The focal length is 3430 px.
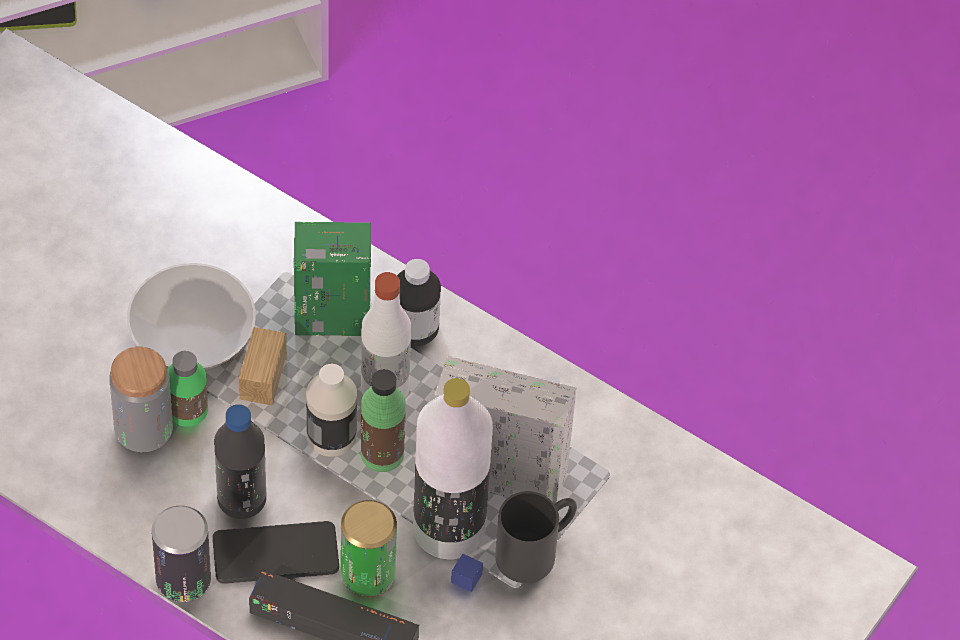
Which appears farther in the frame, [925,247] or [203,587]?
[925,247]

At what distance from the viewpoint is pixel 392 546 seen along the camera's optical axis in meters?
4.03

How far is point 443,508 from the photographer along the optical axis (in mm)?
4035

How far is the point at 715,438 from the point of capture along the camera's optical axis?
5.02 metres

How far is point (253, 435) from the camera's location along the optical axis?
404.2 centimetres

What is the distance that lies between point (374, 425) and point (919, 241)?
1393mm

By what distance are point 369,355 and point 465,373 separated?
0.533 ft

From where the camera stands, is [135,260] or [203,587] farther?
[135,260]

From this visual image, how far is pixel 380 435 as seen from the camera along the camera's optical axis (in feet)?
13.54

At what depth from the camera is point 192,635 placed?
4804 millimetres

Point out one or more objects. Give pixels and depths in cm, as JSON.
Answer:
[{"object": "phone", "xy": [275, 551], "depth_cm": 412.4}]

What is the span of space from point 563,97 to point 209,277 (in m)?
1.18

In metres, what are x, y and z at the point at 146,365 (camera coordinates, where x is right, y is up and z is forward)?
(-0.400, -0.055, 4.111)

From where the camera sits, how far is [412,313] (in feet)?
13.92

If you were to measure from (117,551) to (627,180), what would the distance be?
1.41m

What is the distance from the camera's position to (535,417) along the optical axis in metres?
4.02

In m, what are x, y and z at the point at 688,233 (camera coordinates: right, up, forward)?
(0.318, 0.132, 5.221)

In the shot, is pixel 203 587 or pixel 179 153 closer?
pixel 203 587
